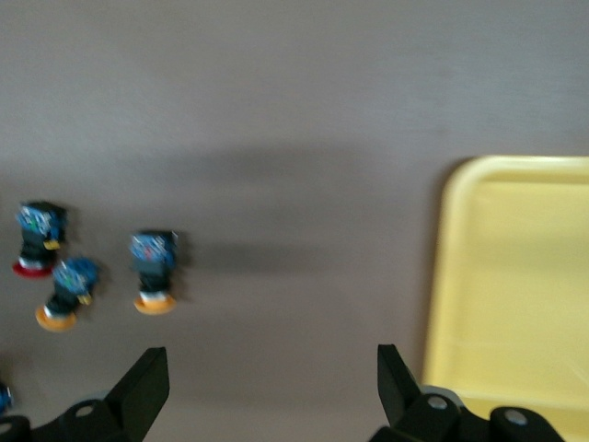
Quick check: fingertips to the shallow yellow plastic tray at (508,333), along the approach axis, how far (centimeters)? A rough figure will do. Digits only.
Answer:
16
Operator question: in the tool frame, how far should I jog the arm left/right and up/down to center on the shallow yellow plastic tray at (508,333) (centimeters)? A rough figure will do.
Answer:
right: 21, down: 7
